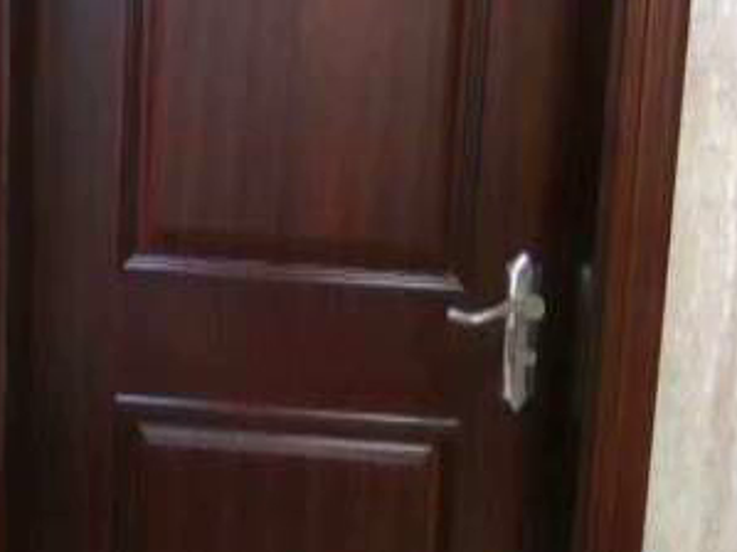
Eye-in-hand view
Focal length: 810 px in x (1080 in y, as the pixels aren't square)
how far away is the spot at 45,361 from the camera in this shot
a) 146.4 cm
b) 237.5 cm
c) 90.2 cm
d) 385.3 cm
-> c
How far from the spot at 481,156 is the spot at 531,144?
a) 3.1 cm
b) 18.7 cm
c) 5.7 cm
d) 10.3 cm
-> c
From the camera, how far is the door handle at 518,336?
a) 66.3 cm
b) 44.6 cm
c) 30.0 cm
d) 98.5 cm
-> d
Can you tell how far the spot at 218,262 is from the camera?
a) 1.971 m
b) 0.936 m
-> b
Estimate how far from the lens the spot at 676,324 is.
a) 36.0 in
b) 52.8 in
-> a
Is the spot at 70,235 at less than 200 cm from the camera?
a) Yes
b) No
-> a
